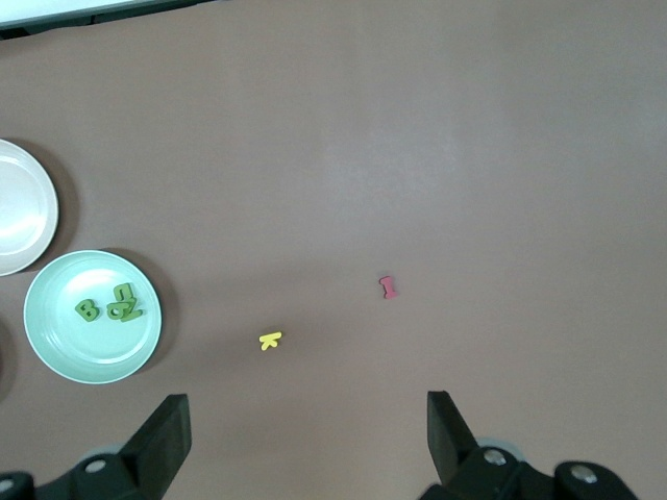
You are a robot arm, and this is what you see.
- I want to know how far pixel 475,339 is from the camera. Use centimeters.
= 61.9
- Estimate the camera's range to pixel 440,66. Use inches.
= 23.0
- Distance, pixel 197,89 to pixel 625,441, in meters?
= 0.855
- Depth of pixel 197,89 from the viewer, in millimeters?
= 581
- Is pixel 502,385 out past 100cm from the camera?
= no
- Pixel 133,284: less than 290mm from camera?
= no
